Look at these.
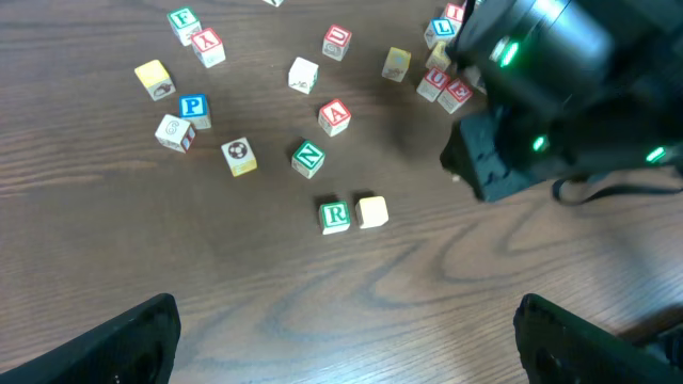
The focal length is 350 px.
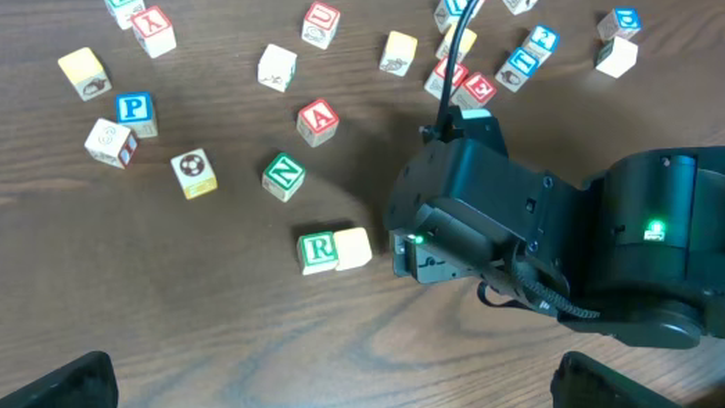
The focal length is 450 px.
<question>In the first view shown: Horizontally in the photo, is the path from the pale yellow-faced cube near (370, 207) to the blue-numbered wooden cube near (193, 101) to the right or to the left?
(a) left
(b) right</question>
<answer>(a)</answer>
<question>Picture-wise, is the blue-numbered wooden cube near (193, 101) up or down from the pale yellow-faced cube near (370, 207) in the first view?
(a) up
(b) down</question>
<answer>(a)</answer>
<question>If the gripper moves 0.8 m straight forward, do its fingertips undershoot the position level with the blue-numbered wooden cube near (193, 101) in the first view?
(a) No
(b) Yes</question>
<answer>(a)</answer>
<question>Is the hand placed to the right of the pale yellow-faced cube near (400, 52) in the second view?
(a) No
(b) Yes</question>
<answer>(a)</answer>
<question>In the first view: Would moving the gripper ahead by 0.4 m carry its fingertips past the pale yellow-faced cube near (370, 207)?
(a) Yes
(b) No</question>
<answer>(a)</answer>
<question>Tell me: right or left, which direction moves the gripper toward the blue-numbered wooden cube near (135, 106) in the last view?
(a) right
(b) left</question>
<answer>(b)</answer>
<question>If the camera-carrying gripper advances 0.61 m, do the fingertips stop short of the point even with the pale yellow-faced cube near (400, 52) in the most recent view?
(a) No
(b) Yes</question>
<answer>(a)</answer>
